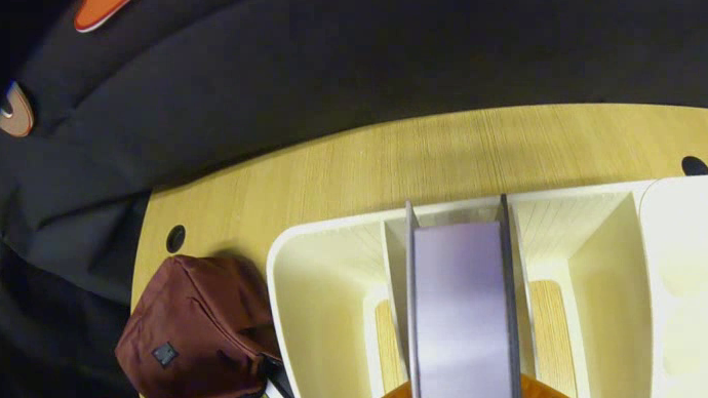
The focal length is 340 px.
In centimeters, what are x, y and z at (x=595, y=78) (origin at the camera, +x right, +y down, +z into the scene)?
(26.6, -17.9, 29.1)

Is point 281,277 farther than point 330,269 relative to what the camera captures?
No

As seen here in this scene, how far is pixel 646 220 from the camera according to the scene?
5.82 inches

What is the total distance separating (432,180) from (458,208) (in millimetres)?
228

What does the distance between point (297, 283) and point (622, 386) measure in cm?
28.6

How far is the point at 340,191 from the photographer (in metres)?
0.46

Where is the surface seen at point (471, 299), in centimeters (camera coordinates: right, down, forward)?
(4.4, 4.4, 11.6)

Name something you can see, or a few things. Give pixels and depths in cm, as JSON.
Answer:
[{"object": "bookshelf", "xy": [325, 316], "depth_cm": 27.8}, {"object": "schoolbag", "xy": [192, 326], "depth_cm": 33.2}]

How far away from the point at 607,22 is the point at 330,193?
40.2cm

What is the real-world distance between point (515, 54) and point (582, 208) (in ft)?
0.64

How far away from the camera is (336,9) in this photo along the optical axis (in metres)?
0.22

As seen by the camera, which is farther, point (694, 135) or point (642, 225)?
point (694, 135)

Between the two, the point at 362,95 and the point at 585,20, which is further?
the point at 362,95

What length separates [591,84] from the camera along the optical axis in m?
0.31

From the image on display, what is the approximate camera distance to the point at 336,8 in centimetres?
21.6

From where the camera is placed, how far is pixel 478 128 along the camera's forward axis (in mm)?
430

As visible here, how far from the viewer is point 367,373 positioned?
0.32 m

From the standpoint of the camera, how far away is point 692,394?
9.3 centimetres
